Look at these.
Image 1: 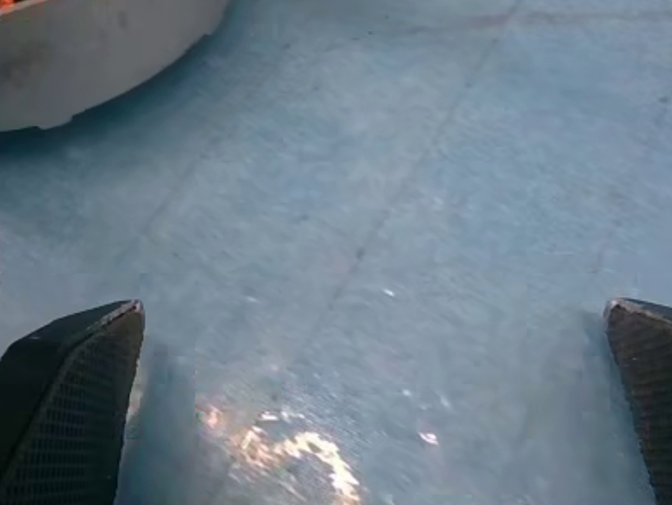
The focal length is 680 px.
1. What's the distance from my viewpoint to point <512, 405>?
0.106 m
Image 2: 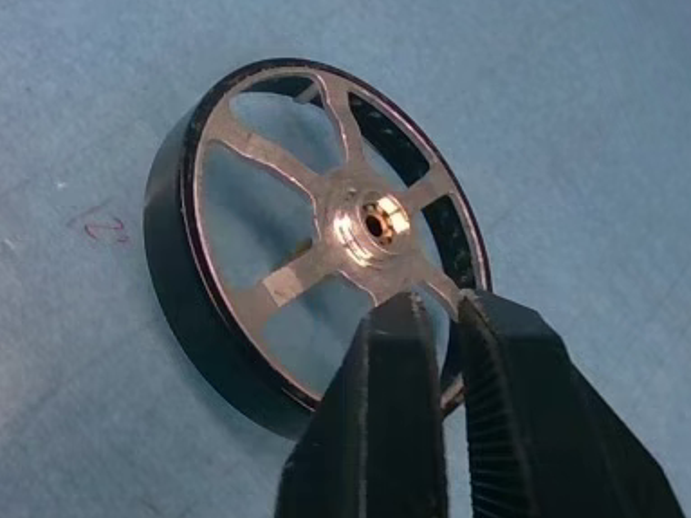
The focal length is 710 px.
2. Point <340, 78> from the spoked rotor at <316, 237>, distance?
0.043 m
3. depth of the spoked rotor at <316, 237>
0.142 m
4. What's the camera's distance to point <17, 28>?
0.149 m
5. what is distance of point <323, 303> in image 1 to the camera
0.115 m
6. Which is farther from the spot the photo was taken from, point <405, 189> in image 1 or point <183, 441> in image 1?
point <405, 189> in image 1
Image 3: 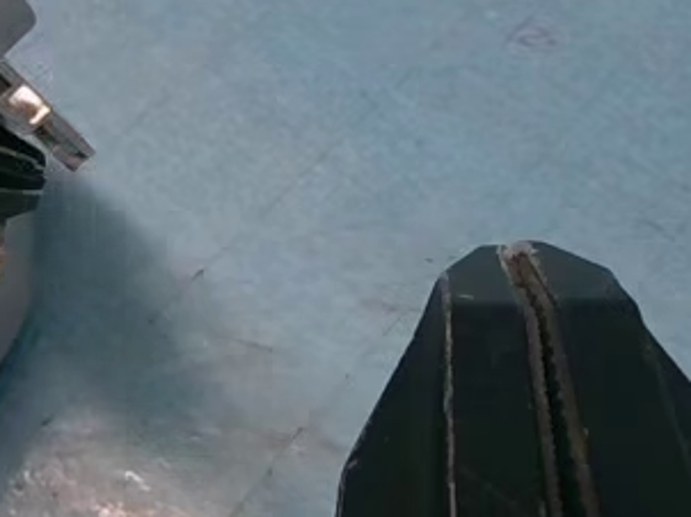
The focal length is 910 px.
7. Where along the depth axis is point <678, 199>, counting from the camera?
0.213 m
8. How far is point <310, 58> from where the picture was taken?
0.221 m
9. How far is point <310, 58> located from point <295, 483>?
0.102 m
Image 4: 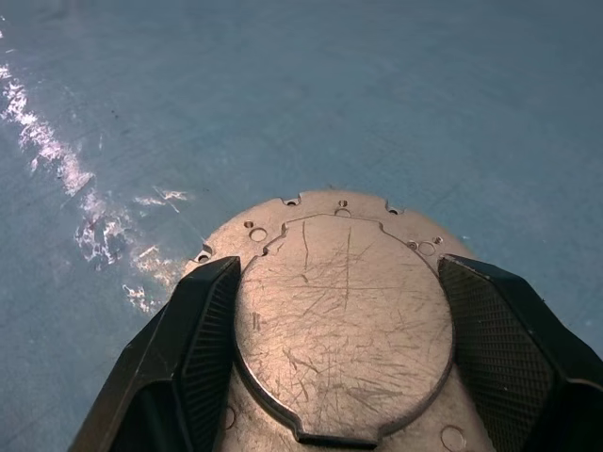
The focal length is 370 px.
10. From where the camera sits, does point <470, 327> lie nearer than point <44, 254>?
yes
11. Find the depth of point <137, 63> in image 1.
0.122 m
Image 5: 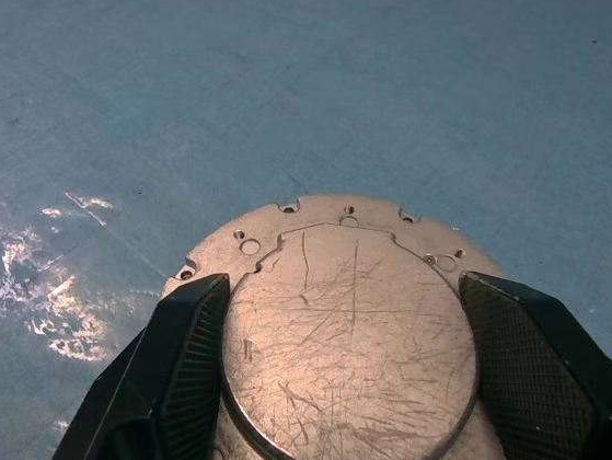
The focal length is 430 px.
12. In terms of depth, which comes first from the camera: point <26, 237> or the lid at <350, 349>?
the lid at <350, 349>
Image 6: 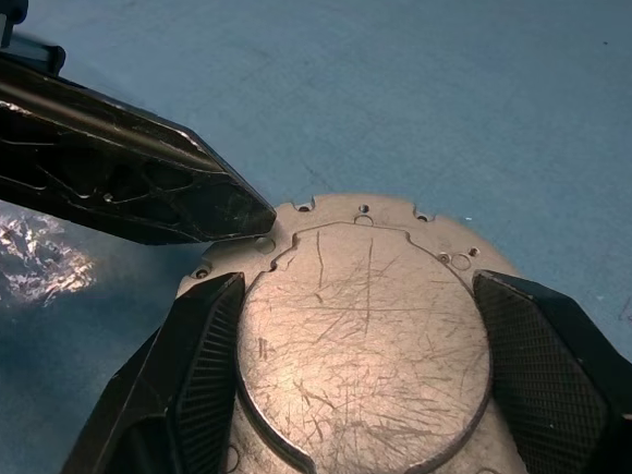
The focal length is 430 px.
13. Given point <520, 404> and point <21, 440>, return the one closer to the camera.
point <520, 404>
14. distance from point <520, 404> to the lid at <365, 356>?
0.030 m
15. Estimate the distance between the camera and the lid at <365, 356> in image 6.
0.089 m
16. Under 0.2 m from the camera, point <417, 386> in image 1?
yes
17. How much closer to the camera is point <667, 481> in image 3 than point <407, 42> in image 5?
0.148 m
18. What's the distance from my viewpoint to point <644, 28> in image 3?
0.236 m
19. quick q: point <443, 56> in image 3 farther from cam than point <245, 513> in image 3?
yes
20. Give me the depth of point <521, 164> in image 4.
0.188 m
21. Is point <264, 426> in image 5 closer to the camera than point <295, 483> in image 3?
yes
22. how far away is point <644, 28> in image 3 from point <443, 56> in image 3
0.058 m
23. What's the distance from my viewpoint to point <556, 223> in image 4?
0.165 m
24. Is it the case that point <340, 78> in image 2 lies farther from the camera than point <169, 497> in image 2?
yes
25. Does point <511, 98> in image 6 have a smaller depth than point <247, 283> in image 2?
no
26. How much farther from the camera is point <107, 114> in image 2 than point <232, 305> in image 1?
0.037 m
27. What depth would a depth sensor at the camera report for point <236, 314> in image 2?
0.135 m
